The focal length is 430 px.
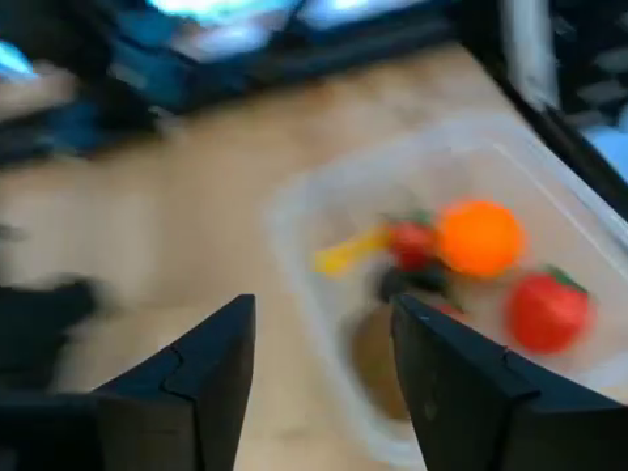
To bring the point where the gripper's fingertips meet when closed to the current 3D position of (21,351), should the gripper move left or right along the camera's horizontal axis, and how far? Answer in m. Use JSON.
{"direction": "left", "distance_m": 0.141}

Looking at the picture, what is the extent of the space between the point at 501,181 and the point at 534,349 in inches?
5.20

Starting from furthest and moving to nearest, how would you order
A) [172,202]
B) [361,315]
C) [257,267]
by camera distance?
[172,202]
[257,267]
[361,315]

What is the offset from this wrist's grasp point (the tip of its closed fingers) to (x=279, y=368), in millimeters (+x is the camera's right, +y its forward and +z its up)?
(-25, 157, -64)

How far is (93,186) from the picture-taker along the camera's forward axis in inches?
14.82

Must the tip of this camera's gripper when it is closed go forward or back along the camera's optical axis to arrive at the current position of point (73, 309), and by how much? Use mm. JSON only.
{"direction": "forward", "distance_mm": 98}

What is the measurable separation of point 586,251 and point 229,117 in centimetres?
31.1

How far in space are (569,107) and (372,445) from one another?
0.466 metres

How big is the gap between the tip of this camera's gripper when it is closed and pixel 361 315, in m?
0.174

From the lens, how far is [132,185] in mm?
370

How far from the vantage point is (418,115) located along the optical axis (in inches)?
14.67

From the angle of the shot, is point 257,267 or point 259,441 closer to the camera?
point 259,441

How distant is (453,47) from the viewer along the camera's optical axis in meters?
0.418

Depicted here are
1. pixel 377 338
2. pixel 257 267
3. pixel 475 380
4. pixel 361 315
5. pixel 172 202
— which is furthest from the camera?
pixel 172 202

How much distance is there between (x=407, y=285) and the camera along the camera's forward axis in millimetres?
273

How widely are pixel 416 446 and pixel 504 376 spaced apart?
0.194 m

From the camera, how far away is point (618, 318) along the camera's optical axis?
0.260 m

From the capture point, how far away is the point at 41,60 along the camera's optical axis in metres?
0.325

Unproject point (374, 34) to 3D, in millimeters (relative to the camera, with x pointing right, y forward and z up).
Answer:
(58, 412, 193)

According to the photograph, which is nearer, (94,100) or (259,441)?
(259,441)

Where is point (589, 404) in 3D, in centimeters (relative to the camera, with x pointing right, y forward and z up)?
(3.7, 5.8, -2.3)

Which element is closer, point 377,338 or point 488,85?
point 377,338

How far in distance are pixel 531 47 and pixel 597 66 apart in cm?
17.7

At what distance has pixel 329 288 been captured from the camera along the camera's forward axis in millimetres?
293

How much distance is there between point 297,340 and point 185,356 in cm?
21.2

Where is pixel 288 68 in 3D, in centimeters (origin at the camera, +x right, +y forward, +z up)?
(-2.5, 39.6, 15.6)

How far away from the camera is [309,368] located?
0.264 metres
